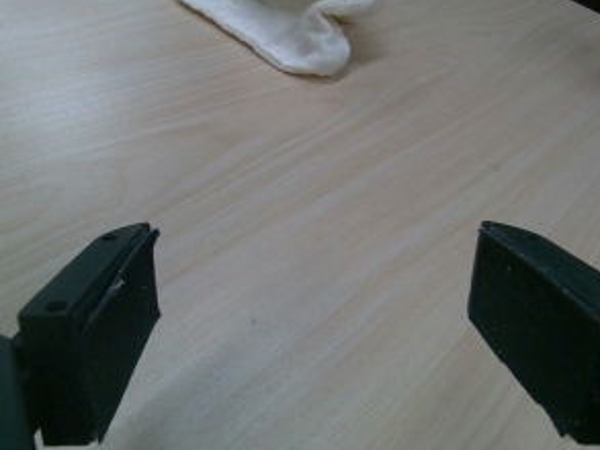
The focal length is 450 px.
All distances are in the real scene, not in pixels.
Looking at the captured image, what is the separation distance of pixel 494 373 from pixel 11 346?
16.4 centimetres

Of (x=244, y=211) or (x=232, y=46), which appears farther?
(x=232, y=46)

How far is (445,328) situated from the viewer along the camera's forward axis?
180mm

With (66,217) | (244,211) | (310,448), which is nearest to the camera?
(310,448)

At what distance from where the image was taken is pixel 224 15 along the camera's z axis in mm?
299

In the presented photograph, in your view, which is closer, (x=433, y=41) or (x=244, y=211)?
(x=244, y=211)

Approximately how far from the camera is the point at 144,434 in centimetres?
12.7

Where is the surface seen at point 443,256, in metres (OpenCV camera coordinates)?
(0.064, 0.014, 0.205)

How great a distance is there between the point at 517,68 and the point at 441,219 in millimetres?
213

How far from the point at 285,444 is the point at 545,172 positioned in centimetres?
22.4

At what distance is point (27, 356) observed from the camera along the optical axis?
0.204ft

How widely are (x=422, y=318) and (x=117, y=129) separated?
0.520 feet

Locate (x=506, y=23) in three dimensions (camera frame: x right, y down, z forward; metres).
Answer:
(0.194, -0.190, 0.427)

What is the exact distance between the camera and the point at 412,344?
0.17 m

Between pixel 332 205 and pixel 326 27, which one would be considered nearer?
pixel 332 205

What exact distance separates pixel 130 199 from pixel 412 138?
0.16 m

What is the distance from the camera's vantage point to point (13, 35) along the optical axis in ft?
0.75

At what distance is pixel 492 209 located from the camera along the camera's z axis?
236 millimetres

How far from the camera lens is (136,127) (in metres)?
0.21

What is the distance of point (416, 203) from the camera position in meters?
0.22

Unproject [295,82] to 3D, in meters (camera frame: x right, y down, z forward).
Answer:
(-0.003, -0.086, 0.269)

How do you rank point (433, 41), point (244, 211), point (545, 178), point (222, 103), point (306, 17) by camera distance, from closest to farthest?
point (244, 211) < point (222, 103) < point (545, 178) < point (306, 17) < point (433, 41)

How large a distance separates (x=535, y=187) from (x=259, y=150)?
15.9 centimetres
